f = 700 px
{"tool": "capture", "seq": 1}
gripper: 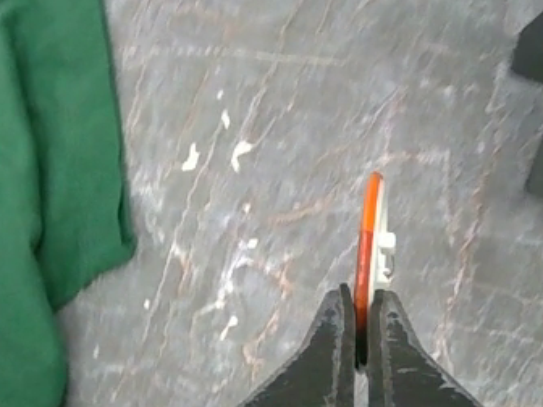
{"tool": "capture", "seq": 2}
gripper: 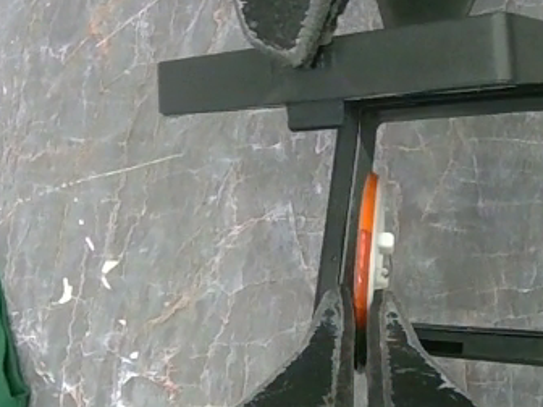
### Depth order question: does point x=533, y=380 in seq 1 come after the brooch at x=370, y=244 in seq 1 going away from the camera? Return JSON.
{"value": true}

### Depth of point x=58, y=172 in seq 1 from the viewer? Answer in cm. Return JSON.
{"value_cm": 33}

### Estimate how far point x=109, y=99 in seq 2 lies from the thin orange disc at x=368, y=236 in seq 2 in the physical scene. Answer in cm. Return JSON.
{"value_cm": 22}

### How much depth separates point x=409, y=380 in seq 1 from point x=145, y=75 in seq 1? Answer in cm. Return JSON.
{"value_cm": 24}

